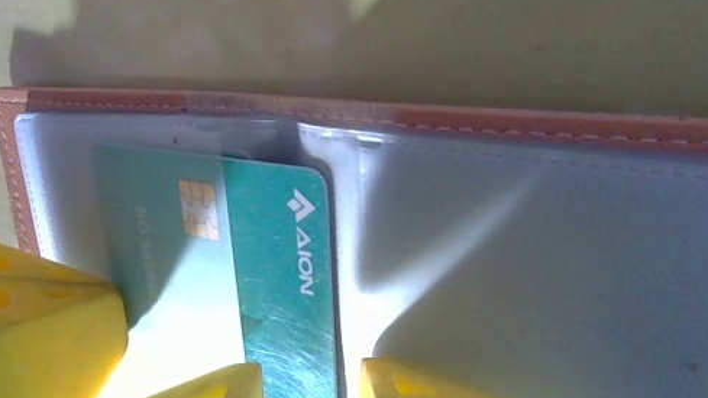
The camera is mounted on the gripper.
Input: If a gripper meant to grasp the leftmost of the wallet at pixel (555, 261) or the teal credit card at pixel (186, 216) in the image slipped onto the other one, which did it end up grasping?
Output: the wallet
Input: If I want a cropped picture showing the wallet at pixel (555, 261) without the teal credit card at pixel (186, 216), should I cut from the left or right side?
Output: left
